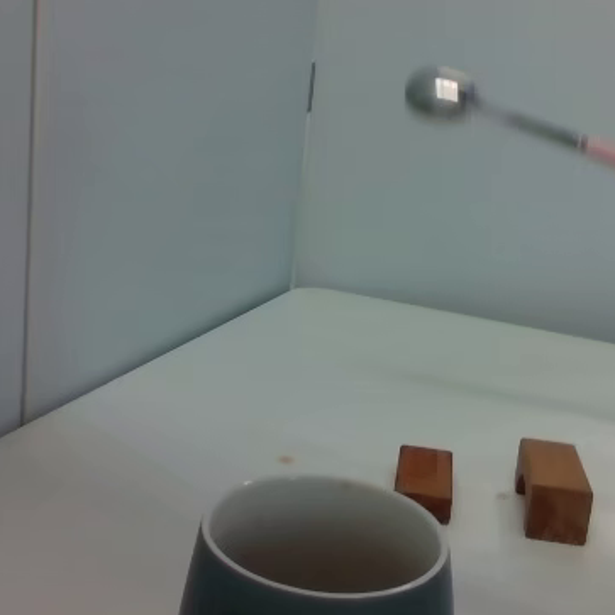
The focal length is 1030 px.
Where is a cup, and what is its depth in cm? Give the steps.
Pixel: (307, 612)
Opposite edges: (187, 582), (449, 582)
Size in pixels = 449 - 187 = 262 px
Physical size ≈ 7.9 cm
Distance from the camera = focal length * physical size / size in pixels = 1030 * 7.9 / 262 = 31.1 cm
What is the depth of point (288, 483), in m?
0.356
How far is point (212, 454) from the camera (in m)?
0.581
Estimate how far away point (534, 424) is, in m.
0.666
